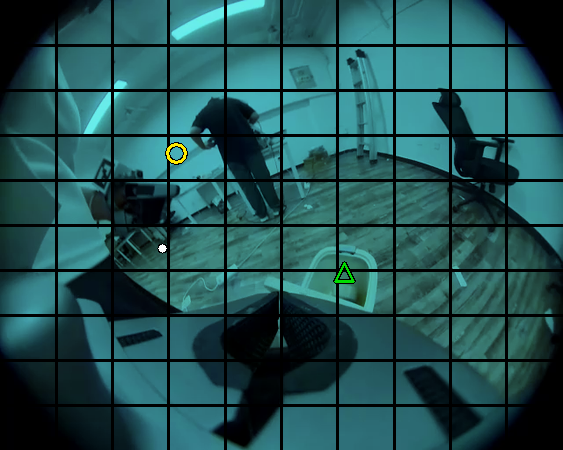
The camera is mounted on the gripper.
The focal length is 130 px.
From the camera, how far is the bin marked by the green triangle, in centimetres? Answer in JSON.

{"value_cm": 53.1}

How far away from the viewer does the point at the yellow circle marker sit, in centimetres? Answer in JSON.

{"value_cm": 237.1}

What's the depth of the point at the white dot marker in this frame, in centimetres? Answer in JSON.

{"value_cm": 253.3}

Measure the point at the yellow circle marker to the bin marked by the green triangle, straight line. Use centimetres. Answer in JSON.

{"value_cm": 377.8}

